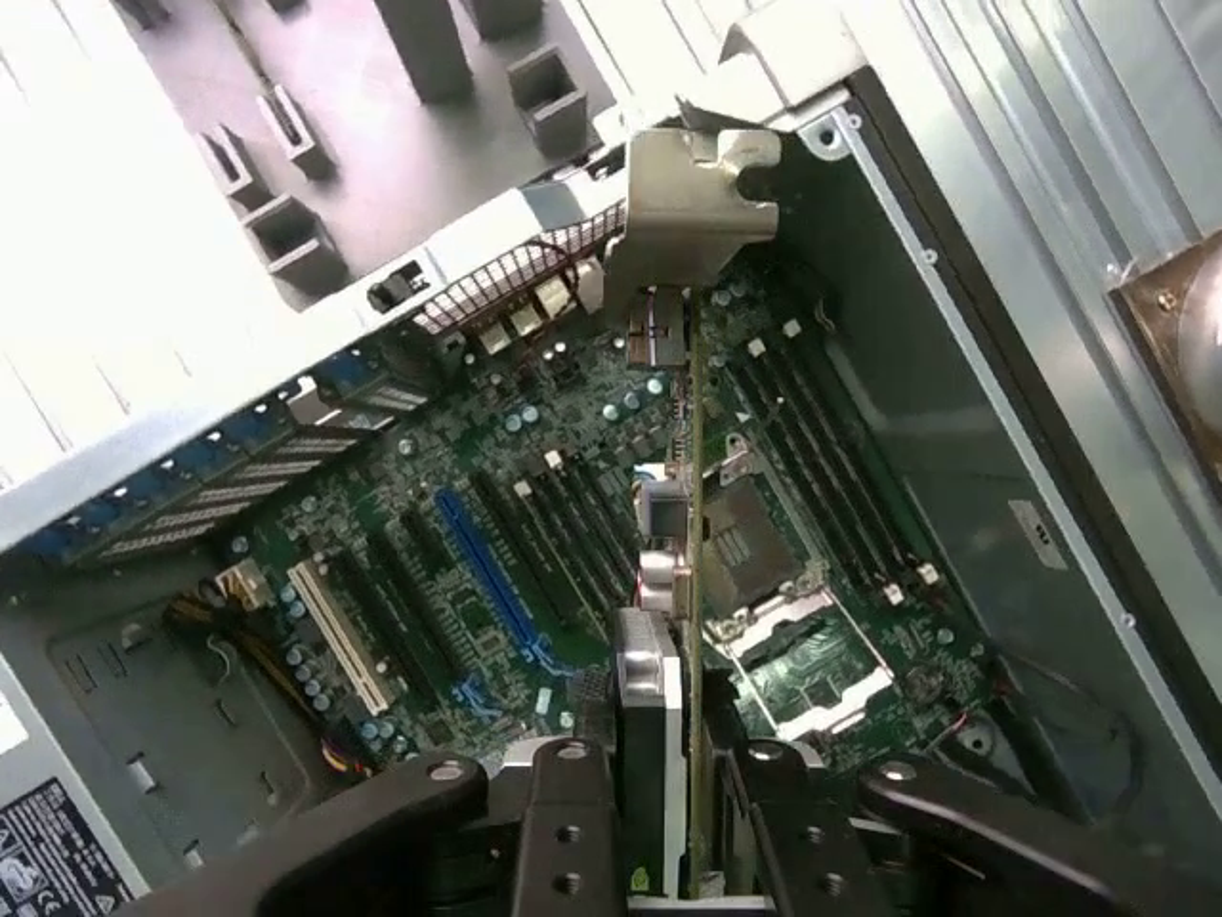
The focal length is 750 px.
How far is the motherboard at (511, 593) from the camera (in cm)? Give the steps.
Actual size ≈ 33.2 cm
Opposite edges: (283, 658), (895, 485)
Apparent size = √((895 - 283)² + (658 - 485)²) = 636 px
Distance = focal length × actual size / apparent size = 750 × 33.2 / 636 = 39.2 cm
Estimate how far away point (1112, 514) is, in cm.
24.6
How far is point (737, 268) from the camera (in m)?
0.392
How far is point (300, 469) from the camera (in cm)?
36.5
